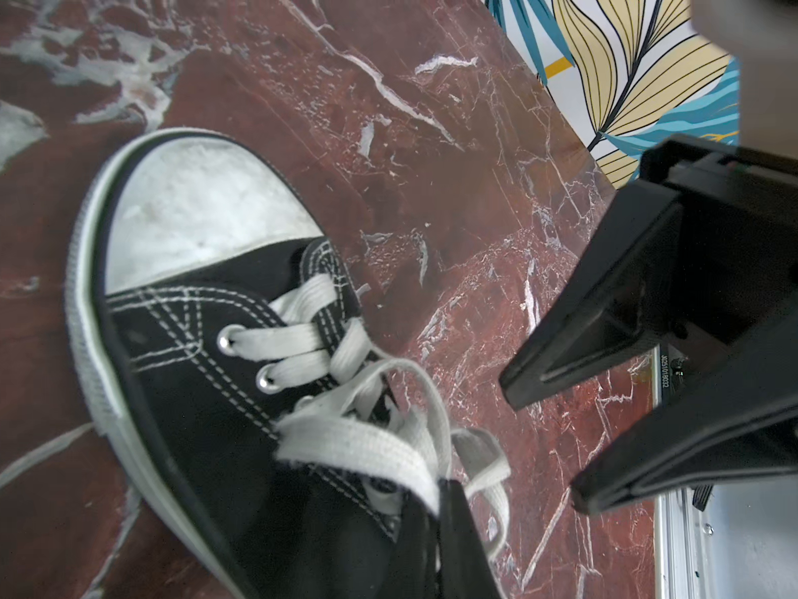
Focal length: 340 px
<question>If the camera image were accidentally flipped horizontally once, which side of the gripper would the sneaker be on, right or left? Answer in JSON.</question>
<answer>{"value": "right"}</answer>
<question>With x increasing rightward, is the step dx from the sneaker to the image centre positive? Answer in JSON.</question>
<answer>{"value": "yes"}</answer>
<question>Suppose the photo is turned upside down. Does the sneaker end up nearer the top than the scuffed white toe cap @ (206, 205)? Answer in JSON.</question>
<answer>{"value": "yes"}</answer>
